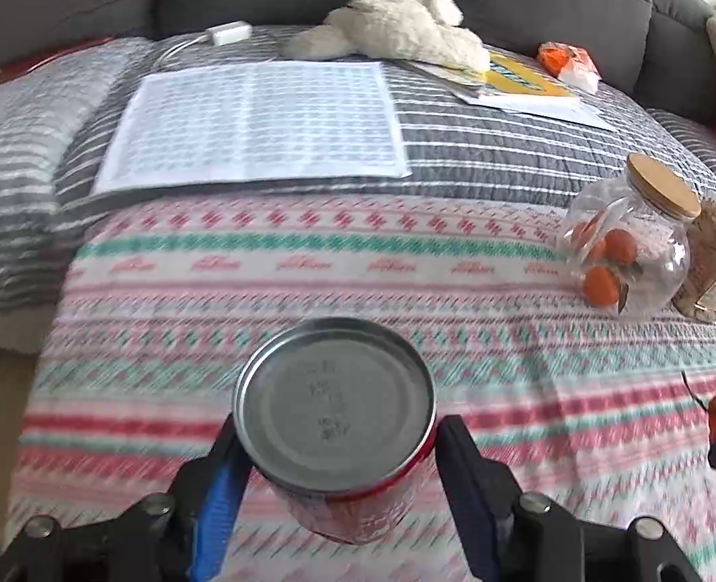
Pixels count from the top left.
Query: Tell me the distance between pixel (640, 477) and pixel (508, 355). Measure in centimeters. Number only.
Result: 14.4
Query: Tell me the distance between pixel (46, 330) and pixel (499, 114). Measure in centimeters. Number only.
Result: 65.3
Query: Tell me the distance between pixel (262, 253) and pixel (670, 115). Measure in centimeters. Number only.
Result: 112.4
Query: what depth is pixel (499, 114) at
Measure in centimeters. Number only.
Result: 42.4
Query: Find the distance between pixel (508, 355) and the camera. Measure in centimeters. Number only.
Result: 29.3
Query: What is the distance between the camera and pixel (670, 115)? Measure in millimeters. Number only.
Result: 797
